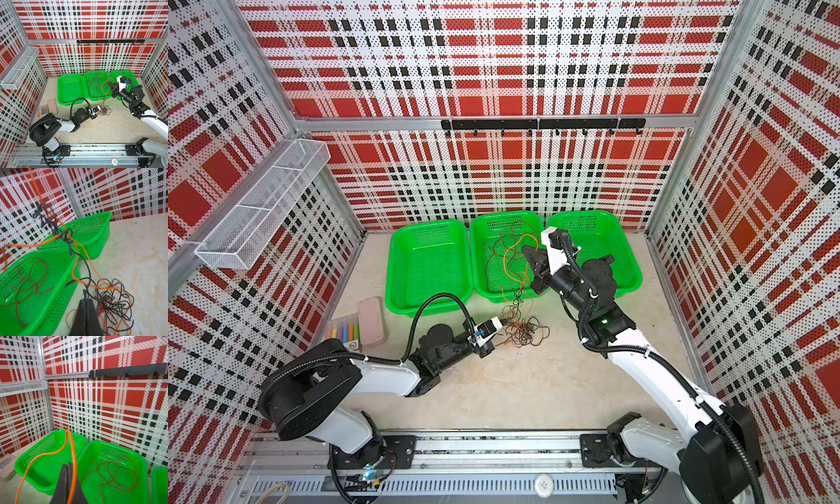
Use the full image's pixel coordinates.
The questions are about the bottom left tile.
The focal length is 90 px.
depth of pixel column 138, row 435
(Unit: inches) Roughly is fine. Answer in a sentence.
Relative to the camera, pixel column 138, row 435 sits at a depth of 21in.

Guess how far pixel column 81, row 440 is from the lens. (Unit: inches) Roughly is fine. Answer in a sentence.
The camera sees pixel column 81, row 440 at a depth of 24in.

Please report the distance between the lens and pixel column 7, row 457. (Unit: inches) Roughly is fine. Tell me briefly.
The camera depth at pixel column 7, row 457 is 21in.

If I drew a straight line from pixel column 45, row 342 to pixel column 81, row 440, how long would it be, in inches? Roughly is fine. Answer in a sentence.
From pixel column 45, row 342 to pixel column 81, row 440 it is 27in.

Estimate the true distance between pixel column 19, row 478 and pixel column 7, row 457. (Unit: inches) Roughly is fine. Answer in a sentence.
A string stretched from pixel column 19, row 478 to pixel column 7, row 457 would measure 7in.

Guess how far pixel column 19, row 478 is from the lens. (Unit: inches) Roughly is fine. Answer in a sentence.
Seen from the camera, pixel column 19, row 478 lies at a depth of 18in.

distance from camera to pixel column 45, row 342, in inches? Roughly is fine. Answer in a sentence.
Looking through the camera, pixel column 45, row 342 is about 25in away.

